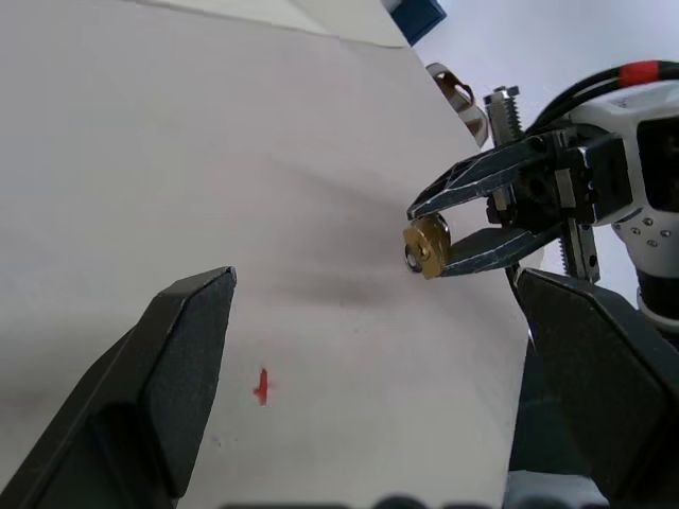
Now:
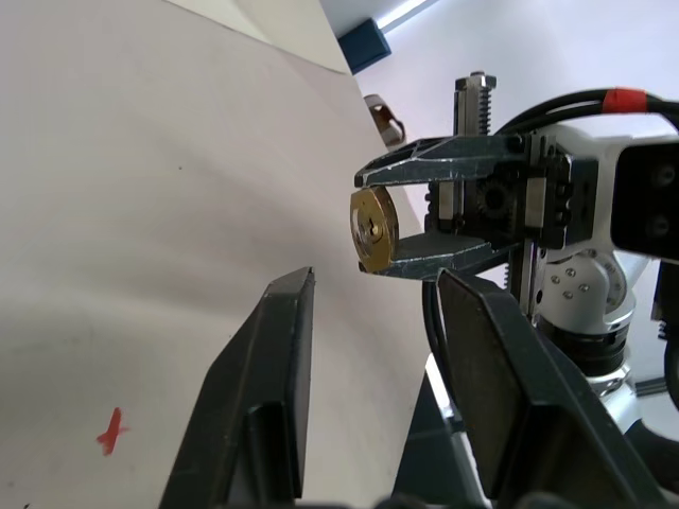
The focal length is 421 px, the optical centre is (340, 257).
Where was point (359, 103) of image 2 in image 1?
[423, 75]
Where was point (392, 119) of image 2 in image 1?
[457, 84]
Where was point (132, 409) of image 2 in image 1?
[274, 370]
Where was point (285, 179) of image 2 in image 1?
[366, 159]
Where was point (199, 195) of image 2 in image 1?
[295, 184]
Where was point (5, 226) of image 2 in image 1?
[158, 227]
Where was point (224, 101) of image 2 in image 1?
[300, 96]
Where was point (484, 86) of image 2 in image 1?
moved
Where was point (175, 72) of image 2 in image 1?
[256, 78]
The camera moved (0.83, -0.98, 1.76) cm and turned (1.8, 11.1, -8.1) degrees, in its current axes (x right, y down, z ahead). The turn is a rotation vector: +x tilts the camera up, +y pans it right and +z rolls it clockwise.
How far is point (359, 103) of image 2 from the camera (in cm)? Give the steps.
Match in image 1: (423, 75)
Lens distortion: small
Corrected for the turn = (423, 75) rotated by (-1.8, -11.1, 8.1) degrees = (363, 102)
Shift in x = 363 - 359 = 4 px, too small to triangulate
Estimated depth ≈ 67.4 cm
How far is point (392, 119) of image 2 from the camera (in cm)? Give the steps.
Match in image 1: (457, 84)
Lens distortion: small
Corrected for the turn = (457, 84) rotated by (-1.8, -11.1, 8.1) degrees = (393, 117)
Shift in y = 117 - 119 = -2 px, too small to triangulate
Estimated depth ≈ 90.1 cm
